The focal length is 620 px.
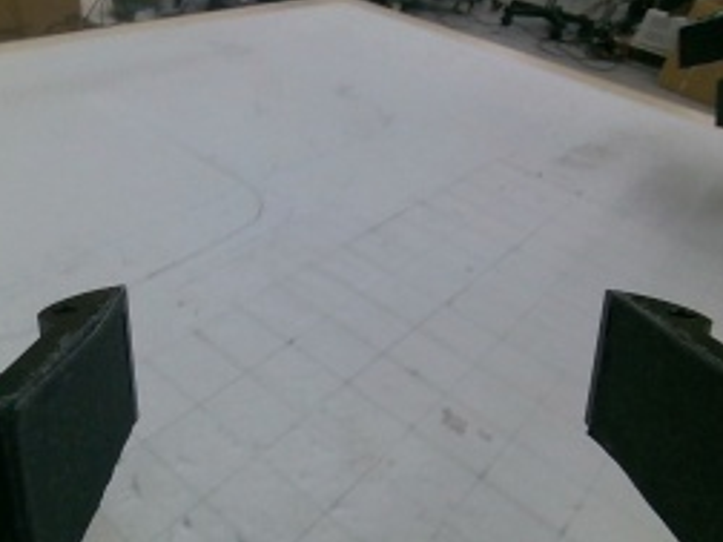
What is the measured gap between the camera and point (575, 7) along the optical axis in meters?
3.670

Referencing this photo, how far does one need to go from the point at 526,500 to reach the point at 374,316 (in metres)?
0.080

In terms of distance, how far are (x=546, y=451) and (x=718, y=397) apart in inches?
4.52

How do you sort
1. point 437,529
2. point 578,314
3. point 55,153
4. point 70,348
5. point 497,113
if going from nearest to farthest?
point 70,348, point 437,529, point 578,314, point 55,153, point 497,113

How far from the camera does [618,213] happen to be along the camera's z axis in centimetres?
32.6

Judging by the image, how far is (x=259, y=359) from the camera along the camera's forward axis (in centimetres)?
19.4

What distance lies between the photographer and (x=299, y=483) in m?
0.161

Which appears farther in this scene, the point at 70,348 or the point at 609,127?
the point at 609,127

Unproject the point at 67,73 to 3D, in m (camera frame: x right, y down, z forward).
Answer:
(-0.172, -0.116, 0.354)

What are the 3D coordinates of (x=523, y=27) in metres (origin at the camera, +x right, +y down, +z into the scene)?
(0.870, -1.323, 3.529)

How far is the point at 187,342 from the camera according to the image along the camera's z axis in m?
0.194

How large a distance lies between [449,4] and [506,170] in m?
3.553

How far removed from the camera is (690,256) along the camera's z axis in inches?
11.93

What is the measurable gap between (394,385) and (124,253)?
11.1cm

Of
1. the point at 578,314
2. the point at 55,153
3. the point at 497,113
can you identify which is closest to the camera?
the point at 578,314

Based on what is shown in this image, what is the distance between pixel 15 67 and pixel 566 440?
0.350m

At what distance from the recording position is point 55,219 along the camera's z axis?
236 mm

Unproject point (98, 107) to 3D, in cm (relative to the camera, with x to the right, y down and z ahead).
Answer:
(-14.0, -8.7, 32.3)

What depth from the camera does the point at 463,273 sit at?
0.256 meters

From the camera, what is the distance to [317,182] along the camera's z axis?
296 mm

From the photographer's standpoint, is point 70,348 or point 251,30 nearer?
point 70,348

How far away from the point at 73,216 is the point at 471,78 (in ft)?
1.057
